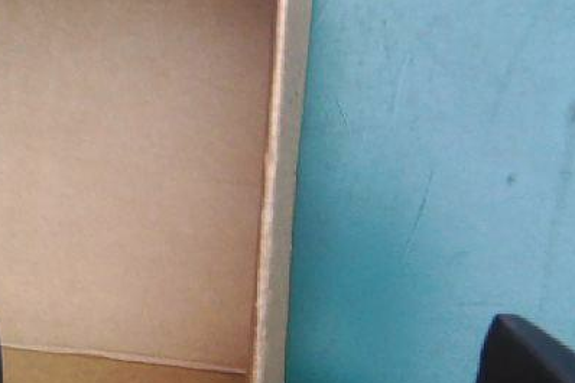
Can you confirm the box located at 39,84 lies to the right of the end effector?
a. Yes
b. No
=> b.
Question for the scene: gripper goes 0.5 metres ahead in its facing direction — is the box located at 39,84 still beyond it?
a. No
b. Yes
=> a.
